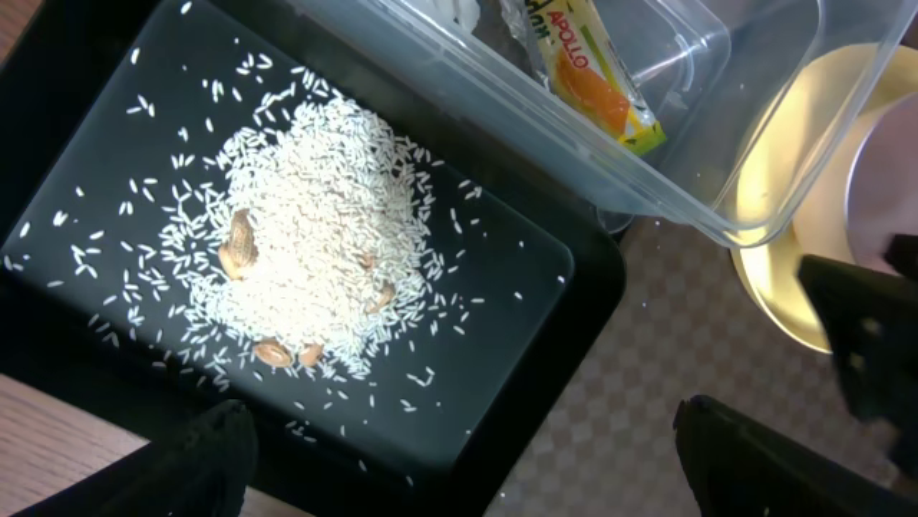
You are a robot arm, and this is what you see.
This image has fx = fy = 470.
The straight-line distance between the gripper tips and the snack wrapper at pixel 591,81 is 20.4 centimeters.
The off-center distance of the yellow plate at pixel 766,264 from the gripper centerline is 18.7 centimeters to the right.
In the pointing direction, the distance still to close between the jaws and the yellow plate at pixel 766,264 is 18.3 centimeters.
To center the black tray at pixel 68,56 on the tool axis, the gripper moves 16.9 centimeters to the left and 6.3 centimeters up.
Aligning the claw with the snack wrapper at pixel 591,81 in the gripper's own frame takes 6.7 centimeters to the right and 4.9 centimeters up.
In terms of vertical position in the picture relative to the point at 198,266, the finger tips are further down.
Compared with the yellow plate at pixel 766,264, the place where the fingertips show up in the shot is lower.
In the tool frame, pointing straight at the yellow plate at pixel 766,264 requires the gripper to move down.
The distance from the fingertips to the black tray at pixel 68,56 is 23.1 centimeters.
